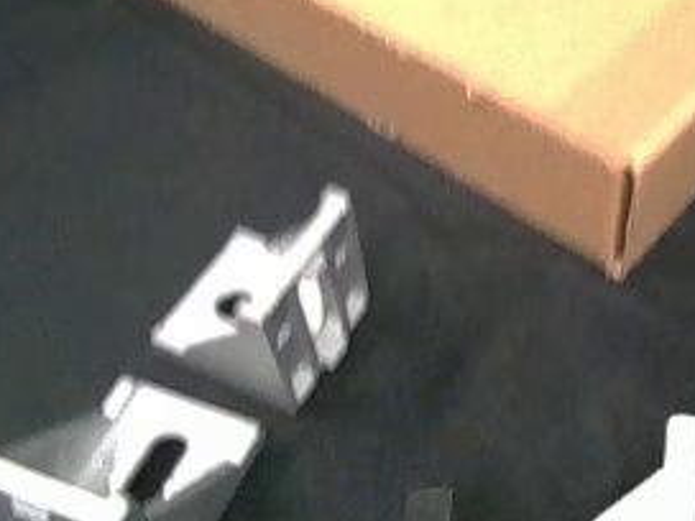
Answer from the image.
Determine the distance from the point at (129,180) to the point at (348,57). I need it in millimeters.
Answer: 68 millimetres
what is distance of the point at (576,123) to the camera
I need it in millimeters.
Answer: 272 millimetres
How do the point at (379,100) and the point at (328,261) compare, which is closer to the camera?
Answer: the point at (328,261)
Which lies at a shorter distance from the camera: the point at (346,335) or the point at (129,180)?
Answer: the point at (346,335)
